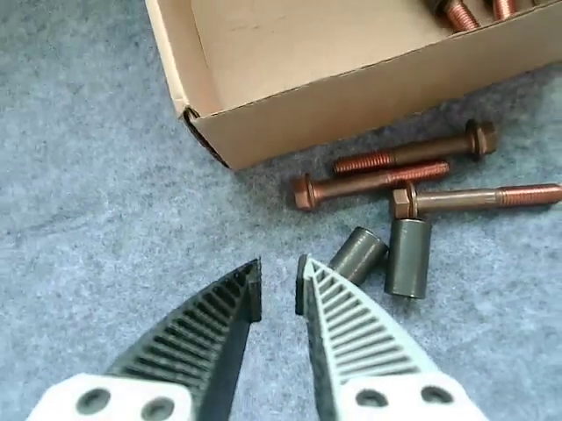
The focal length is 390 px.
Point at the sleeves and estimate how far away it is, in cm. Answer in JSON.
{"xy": [410, 256], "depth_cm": 17.1}
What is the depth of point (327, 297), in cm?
10.5
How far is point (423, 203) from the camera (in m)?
0.177
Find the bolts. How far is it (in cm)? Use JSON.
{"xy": [369, 183], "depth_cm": 18.8}
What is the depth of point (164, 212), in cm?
21.2
